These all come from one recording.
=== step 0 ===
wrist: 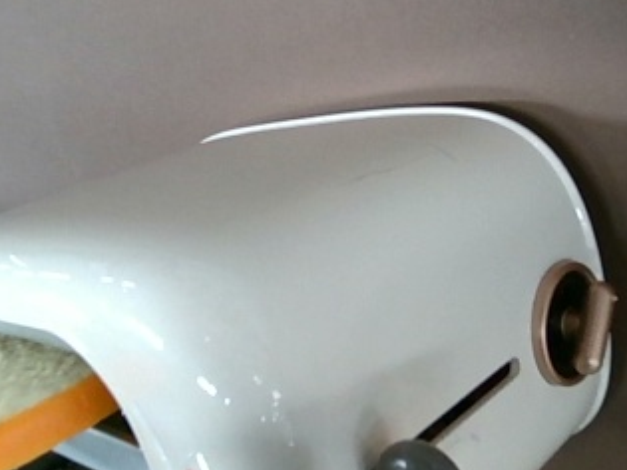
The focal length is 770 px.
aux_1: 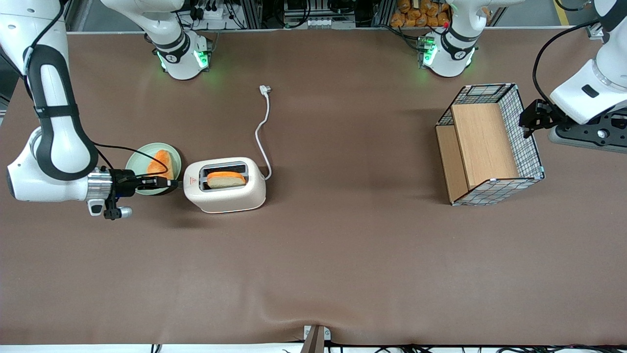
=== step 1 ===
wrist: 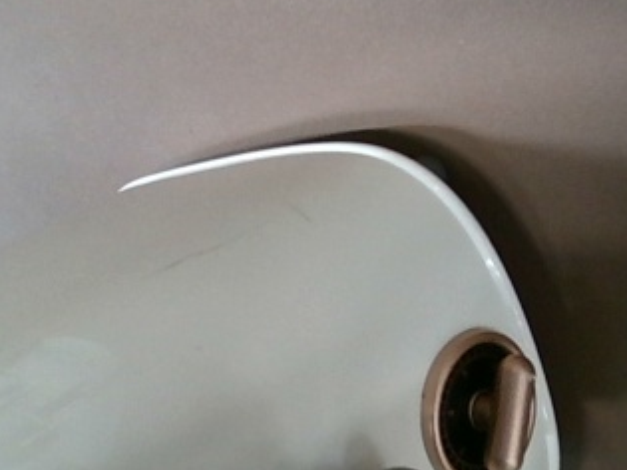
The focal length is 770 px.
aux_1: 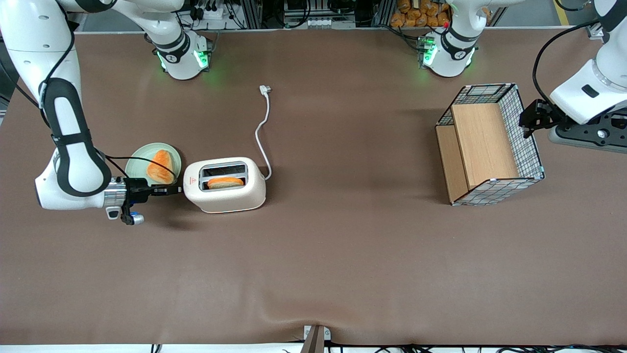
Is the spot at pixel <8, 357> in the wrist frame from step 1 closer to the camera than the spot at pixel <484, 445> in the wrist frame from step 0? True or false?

True.

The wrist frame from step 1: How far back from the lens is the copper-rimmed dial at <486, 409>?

183 millimeters.

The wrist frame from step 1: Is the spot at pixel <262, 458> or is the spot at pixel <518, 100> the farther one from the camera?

The spot at pixel <518, 100>.

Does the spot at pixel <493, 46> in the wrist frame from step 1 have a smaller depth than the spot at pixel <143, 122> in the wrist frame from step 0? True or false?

True.

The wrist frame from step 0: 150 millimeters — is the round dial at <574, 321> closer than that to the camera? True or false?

False.

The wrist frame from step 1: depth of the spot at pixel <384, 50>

221 millimeters.

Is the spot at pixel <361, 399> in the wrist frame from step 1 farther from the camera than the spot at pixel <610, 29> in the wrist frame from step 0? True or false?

False.

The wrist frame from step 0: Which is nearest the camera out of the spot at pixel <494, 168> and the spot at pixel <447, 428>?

The spot at pixel <447, 428>.

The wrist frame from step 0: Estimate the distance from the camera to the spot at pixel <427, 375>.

191 millimeters.

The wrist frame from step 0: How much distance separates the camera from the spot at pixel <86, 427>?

222 millimeters.

